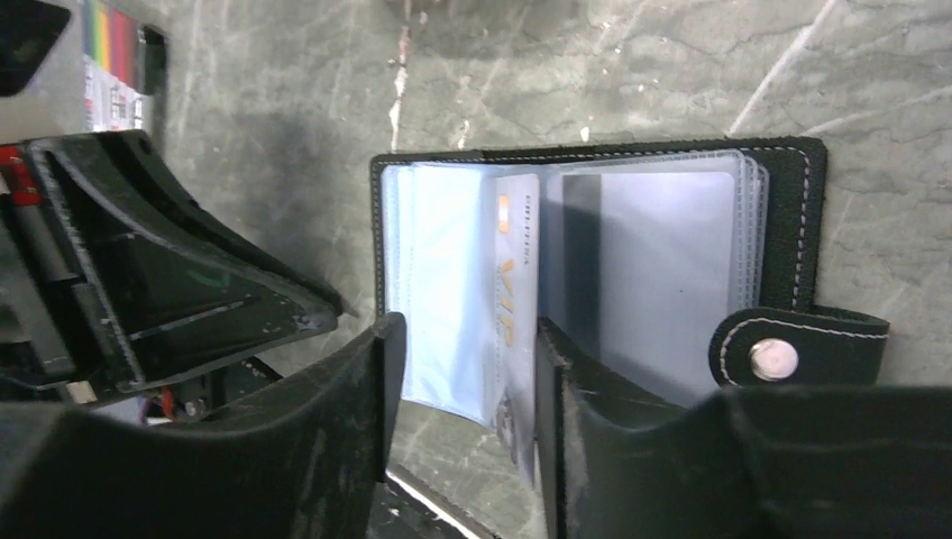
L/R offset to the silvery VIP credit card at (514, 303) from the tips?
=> 0.014 meters to the right, approximately.
